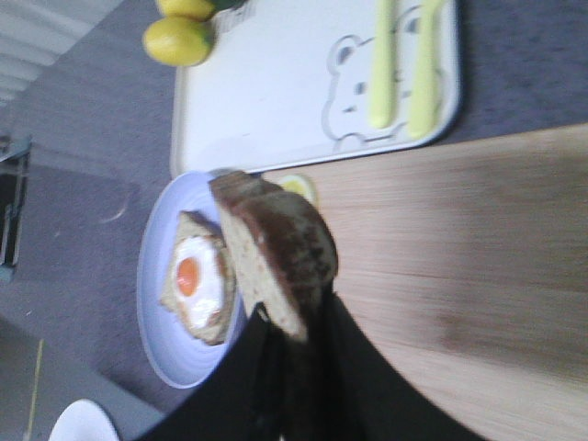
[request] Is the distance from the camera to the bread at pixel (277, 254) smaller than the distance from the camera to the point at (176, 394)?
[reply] Yes
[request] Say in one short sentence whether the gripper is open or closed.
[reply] The gripper appears closed on a slice of bread.
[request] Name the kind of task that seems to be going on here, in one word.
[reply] Cooking
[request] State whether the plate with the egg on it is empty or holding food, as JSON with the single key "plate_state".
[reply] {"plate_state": "holding food"}
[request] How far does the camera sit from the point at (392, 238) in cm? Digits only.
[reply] 31.0
